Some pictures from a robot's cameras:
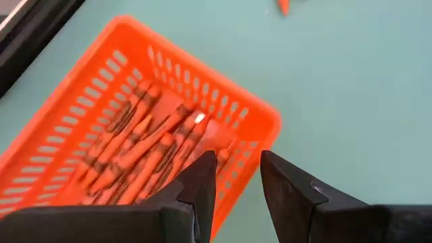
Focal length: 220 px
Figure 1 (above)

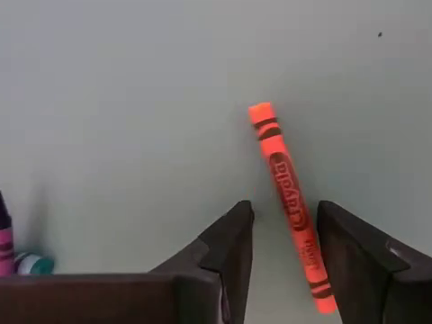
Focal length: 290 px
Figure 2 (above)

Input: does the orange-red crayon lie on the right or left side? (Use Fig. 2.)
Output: Right
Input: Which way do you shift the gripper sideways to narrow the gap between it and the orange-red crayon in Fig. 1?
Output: Left
